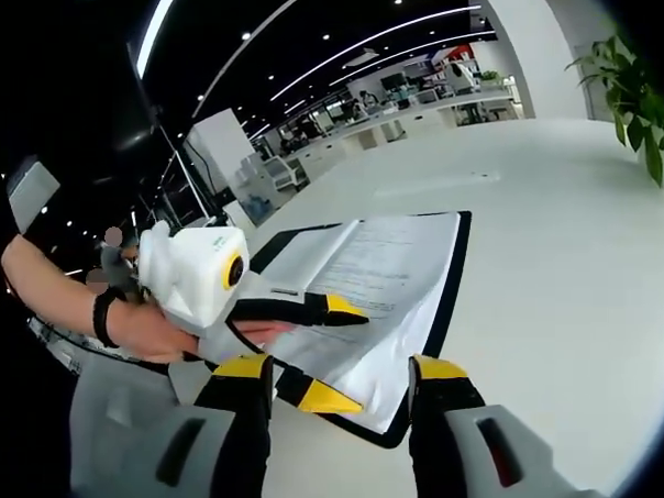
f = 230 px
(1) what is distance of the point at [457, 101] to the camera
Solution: 175.8 cm
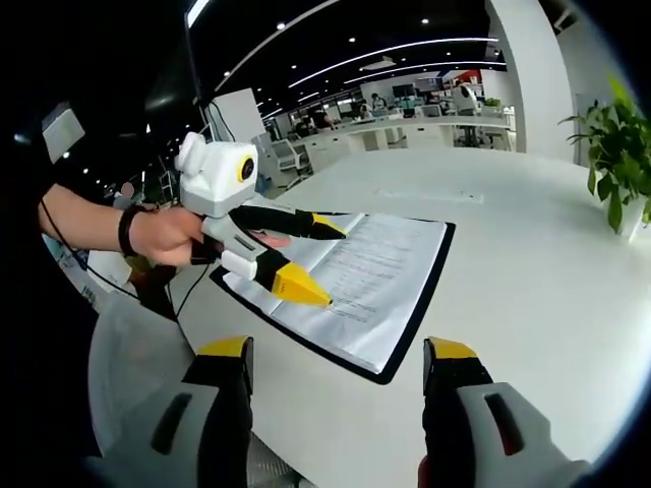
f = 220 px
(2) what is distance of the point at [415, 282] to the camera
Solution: 27.9 cm
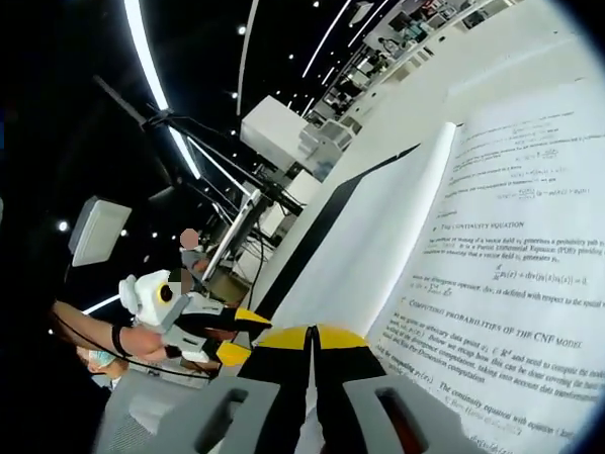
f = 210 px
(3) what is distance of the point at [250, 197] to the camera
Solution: 50.9 cm
